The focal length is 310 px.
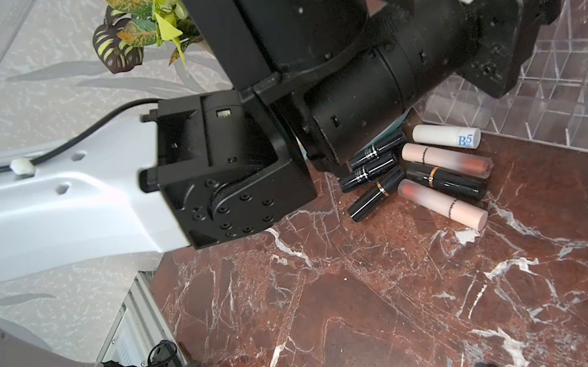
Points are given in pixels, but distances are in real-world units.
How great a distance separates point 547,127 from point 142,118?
0.317 meters

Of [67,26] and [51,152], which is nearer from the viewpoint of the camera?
[51,152]

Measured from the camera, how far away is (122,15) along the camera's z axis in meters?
0.478

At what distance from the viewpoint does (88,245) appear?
0.182 m

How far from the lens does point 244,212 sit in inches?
7.04

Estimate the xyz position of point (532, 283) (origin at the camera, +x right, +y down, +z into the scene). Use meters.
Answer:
(0.194, 0.076, 0.227)

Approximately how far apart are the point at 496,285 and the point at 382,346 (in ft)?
0.406

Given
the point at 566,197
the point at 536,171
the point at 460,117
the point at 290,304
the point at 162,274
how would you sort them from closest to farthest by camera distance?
the point at 566,197 → the point at 536,171 → the point at 460,117 → the point at 290,304 → the point at 162,274

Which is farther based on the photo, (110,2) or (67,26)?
(67,26)

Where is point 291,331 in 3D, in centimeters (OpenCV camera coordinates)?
(-0.2, 17.2, 38.9)

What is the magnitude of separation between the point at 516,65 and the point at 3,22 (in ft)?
2.259

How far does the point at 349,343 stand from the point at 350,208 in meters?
0.138

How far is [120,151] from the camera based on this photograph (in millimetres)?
175

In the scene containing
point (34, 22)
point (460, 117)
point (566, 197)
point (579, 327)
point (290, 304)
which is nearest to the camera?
point (579, 327)

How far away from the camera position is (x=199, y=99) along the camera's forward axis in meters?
0.200

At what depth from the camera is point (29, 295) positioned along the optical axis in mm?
656

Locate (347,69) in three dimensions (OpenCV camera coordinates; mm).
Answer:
(29, -56, 166)

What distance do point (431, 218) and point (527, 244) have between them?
8.8cm

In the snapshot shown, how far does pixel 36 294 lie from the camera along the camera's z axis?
66.1 cm

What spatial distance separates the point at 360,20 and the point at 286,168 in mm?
74

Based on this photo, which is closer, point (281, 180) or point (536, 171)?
point (281, 180)

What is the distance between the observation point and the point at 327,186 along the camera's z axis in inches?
16.77

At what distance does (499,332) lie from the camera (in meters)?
0.232
